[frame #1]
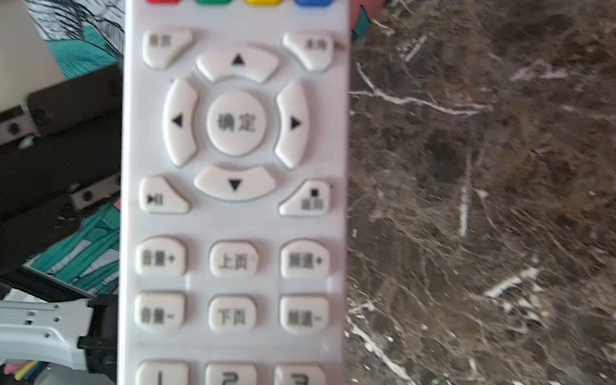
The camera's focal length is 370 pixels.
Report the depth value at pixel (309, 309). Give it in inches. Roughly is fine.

3 inches

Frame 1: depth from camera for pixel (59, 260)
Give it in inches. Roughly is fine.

26 inches

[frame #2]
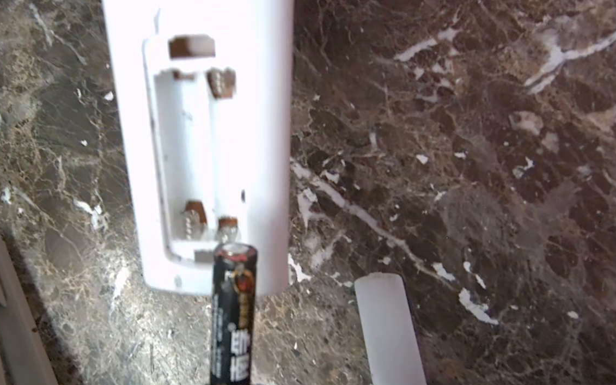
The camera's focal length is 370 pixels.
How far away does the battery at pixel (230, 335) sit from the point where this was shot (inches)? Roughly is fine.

3 inches

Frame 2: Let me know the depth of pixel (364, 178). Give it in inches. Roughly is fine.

9 inches

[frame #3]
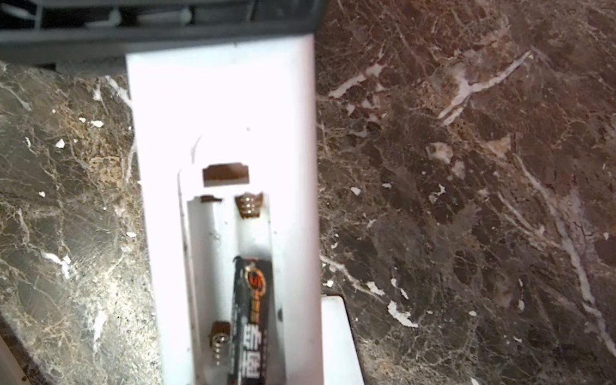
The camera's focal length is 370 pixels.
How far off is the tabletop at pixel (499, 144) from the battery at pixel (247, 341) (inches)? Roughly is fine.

9 inches

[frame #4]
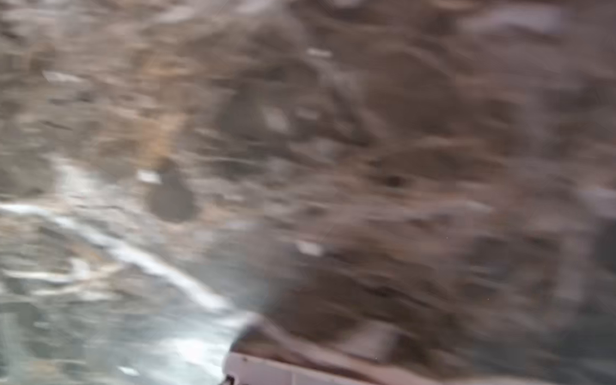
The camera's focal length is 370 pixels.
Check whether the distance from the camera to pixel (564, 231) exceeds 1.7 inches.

yes

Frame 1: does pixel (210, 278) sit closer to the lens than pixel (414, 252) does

yes

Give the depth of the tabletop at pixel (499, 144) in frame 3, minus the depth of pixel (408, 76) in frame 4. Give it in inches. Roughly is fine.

7 inches

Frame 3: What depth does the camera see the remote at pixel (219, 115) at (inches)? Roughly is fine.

4 inches

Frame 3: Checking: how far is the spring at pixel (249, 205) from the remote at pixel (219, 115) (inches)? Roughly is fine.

1 inch

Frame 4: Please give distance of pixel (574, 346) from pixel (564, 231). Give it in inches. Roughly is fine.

1 inch

